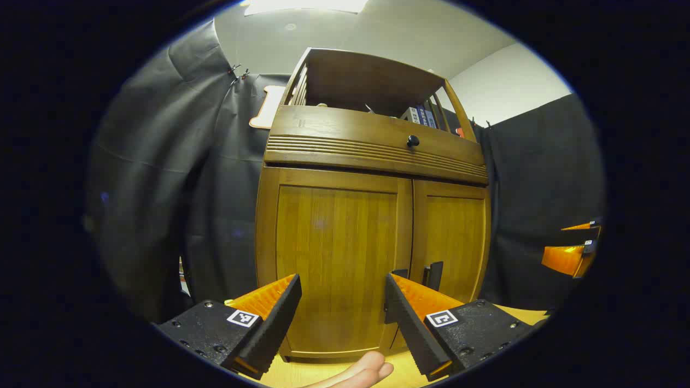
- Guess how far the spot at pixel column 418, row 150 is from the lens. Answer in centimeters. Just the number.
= 32.7
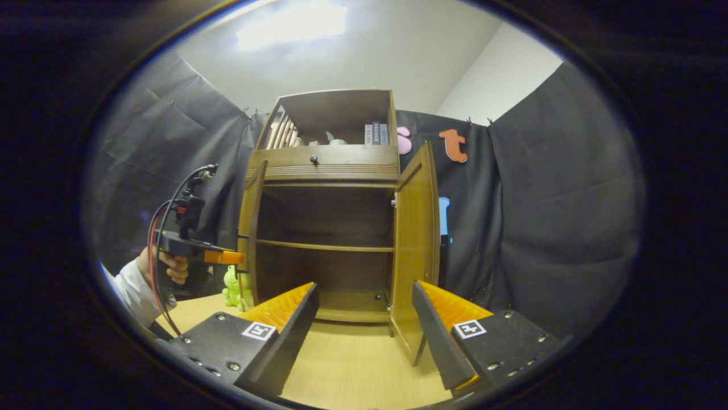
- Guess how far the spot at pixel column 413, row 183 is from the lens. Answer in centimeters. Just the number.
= 41.0
